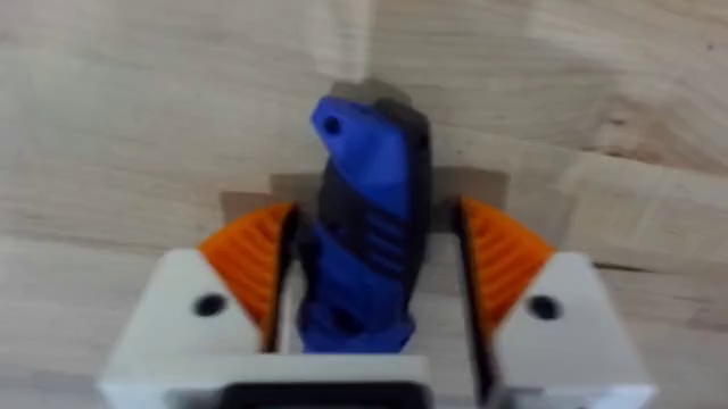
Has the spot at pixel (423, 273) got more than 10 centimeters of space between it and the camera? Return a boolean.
True
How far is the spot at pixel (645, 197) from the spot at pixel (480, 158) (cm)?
About 8.4 centimeters.
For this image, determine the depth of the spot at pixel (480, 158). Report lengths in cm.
About 18.3 centimeters.
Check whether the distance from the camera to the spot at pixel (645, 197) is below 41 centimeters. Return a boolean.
True
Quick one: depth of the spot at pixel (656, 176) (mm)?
About 191 millimeters.
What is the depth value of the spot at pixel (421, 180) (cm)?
About 18.2 centimeters.
